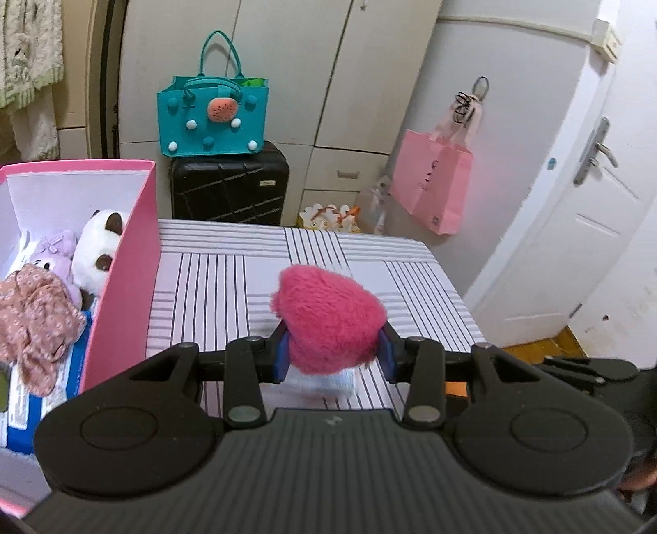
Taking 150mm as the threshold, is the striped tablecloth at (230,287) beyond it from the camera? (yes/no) yes
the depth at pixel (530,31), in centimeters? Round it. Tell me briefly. The estimated depth of pixel (530,31) from the camera is 54cm.
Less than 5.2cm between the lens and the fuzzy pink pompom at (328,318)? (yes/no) no
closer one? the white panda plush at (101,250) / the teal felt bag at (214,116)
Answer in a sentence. Of the white panda plush at (101,250) and the teal felt bag at (214,116), the camera is closer to the white panda plush.
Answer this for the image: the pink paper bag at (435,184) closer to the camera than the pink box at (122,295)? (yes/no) no
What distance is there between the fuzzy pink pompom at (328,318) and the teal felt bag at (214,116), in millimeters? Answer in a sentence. In the real scene, the fuzzy pink pompom at (328,318) and the teal felt bag at (214,116) are separated by 723mm, point to point.
